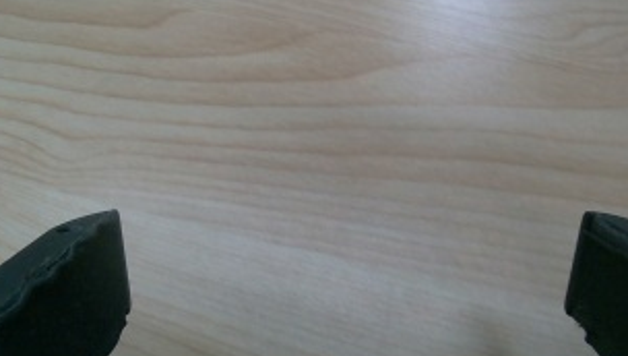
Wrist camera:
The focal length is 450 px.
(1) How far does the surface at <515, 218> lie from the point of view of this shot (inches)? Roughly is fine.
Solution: 5 in
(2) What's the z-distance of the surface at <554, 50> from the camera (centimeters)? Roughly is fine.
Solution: 16 cm
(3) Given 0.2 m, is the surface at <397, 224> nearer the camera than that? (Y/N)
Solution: Y
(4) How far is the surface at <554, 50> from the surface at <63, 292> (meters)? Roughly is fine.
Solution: 0.17 m
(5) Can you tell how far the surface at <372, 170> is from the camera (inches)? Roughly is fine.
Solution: 5 in
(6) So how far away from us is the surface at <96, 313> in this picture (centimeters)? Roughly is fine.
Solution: 7 cm
